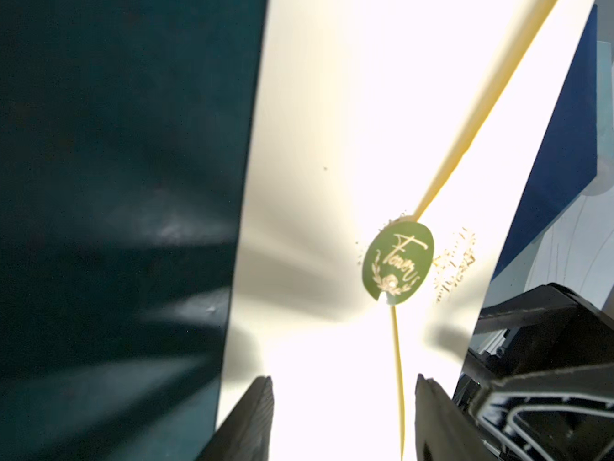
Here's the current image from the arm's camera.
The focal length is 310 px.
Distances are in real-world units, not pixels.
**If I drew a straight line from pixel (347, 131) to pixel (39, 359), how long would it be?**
8.1 centimeters.

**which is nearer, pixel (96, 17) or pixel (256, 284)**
Pixel (96, 17).

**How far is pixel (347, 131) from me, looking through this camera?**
8.3 centimeters.

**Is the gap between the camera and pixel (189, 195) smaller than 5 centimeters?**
No.

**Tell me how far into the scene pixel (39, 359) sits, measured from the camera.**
6.8 centimeters.

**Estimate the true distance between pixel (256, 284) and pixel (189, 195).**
3.0 centimeters.

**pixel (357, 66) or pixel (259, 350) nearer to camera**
Pixel (357, 66).

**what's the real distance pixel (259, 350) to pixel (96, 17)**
8.5 centimeters.

